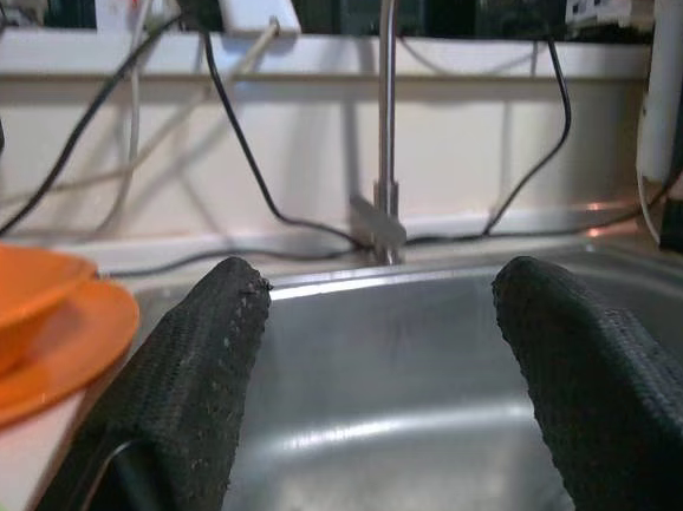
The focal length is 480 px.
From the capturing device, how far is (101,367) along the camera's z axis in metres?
0.296

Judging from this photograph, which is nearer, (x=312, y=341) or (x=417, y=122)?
(x=312, y=341)

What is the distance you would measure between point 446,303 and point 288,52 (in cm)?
30.8

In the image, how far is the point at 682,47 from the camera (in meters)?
0.461

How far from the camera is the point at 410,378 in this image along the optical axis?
1.701ft

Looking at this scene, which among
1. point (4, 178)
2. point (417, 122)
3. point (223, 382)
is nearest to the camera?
point (223, 382)

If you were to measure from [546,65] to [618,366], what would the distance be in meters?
0.582

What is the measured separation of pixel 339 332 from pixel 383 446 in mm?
131

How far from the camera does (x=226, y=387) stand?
7.4cm

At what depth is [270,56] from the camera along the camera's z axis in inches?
18.64

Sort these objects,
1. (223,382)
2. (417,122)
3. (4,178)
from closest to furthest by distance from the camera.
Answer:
(223,382)
(4,178)
(417,122)

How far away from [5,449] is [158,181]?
0.321m

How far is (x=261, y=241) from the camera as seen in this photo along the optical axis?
21.25 inches

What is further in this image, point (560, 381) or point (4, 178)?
point (4, 178)

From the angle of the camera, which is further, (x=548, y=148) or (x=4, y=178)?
(x=548, y=148)

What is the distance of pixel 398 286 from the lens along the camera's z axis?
49.7cm

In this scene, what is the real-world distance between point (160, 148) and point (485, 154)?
0.385 m

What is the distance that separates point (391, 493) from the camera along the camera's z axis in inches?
17.80

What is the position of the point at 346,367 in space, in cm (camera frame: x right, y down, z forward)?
(0.6, 11.7, 49.6)

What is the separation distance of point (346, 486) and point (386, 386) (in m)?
0.108

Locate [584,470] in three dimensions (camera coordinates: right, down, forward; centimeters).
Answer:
(3.7, 3.2, 7.1)

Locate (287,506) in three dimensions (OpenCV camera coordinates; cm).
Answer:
(-5.0, 23.2, 43.8)

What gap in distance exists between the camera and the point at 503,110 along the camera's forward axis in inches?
22.98
